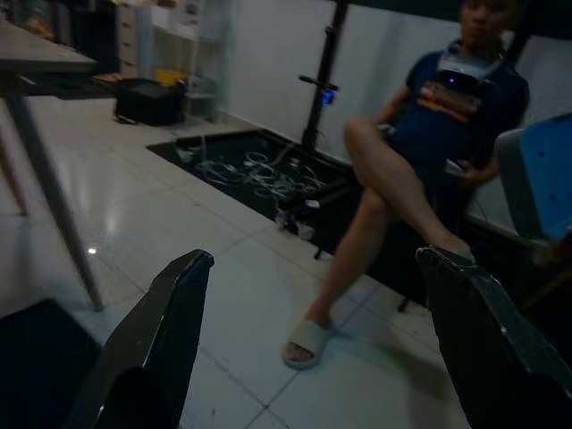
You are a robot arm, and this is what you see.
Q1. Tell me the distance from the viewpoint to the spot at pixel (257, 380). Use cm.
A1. About 96 cm.

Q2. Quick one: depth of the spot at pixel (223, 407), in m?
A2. It's about 0.88 m away.

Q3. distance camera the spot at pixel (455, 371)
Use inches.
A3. Around 3 in.

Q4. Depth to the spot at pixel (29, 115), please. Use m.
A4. Somewhere near 0.82 m.

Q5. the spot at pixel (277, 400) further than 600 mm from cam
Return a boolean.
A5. True

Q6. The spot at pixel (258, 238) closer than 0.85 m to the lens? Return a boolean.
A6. False

